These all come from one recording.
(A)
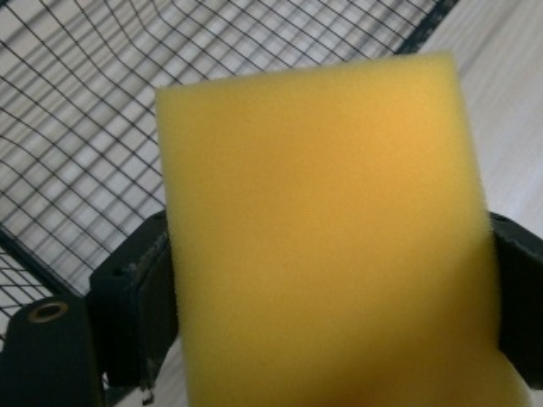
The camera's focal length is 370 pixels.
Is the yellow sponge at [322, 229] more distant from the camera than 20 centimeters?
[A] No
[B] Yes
A

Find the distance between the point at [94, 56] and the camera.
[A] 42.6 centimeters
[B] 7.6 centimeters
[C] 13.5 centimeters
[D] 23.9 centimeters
D

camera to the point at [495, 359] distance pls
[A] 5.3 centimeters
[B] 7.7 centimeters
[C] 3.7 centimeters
B

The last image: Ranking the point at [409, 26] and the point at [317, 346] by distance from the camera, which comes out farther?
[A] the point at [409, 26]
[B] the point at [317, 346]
A

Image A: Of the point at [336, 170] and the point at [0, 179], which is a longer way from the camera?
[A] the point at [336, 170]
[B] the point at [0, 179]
B

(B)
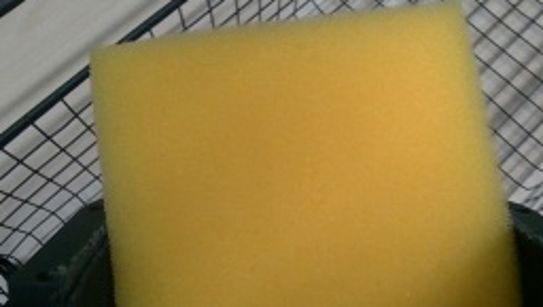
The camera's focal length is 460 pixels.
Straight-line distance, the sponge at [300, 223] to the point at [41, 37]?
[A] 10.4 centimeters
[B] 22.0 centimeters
B

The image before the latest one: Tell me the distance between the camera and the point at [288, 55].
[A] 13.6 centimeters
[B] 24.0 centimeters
B

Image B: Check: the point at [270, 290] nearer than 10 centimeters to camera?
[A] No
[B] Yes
B

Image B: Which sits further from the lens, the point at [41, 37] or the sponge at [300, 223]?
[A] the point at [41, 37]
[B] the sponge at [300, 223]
A

